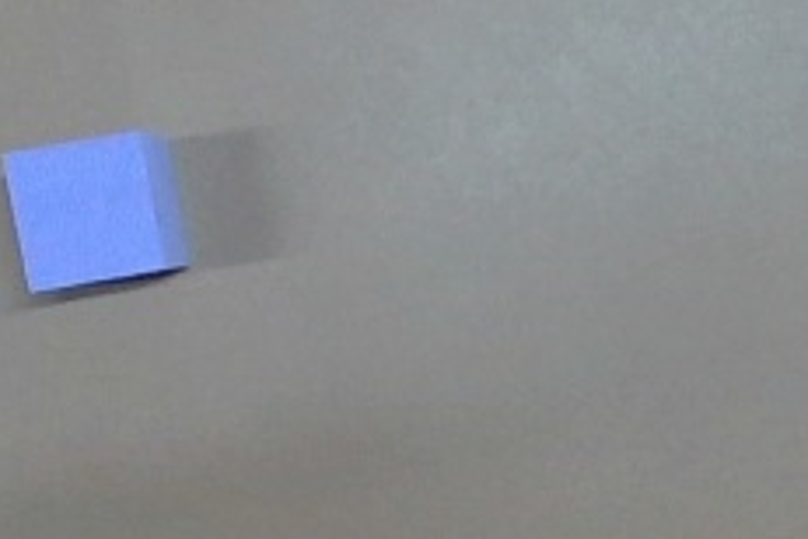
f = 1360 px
(1) Based on the image, is the blue block near (92, 201) less than 0.03 m across?
Solution: Nope.
(2) Does the blue block near (92, 201) need moving right or left to be centred horizontally in the frame?
Solution: Right.
